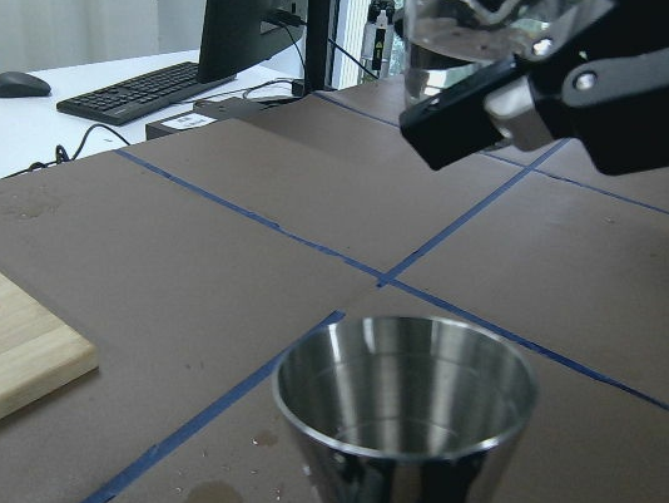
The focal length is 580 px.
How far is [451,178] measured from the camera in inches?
30.12

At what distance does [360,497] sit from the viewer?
0.096m

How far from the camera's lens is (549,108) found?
0.146 metres

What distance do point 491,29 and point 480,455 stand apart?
0.115 metres

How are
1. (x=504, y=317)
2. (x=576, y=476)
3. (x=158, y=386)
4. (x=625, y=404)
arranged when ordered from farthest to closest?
(x=504, y=317) > (x=625, y=404) > (x=158, y=386) > (x=576, y=476)

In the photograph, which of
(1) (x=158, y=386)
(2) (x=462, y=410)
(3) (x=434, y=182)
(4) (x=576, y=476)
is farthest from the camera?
(3) (x=434, y=182)

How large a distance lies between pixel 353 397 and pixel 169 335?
0.329 m

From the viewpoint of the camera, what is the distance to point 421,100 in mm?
180

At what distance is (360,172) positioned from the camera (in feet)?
2.467

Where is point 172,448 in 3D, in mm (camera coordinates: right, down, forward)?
(-97, 118, 351)

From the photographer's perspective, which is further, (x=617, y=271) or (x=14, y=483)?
(x=617, y=271)

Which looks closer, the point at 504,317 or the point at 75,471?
the point at 75,471

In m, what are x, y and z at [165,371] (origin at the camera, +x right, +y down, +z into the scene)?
(-0.116, 0.083, 0.406)

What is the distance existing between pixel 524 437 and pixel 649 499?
3.16 inches

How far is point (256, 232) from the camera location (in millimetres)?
587

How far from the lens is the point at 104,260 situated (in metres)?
0.517

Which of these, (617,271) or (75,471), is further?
(617,271)

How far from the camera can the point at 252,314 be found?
1.547 feet

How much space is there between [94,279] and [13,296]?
0.070 metres

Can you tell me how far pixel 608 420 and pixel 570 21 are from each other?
34.5cm

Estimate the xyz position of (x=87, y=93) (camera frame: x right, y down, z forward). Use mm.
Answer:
(-488, -312, 1161)

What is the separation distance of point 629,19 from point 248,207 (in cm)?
52.0

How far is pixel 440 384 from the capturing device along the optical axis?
0.138m
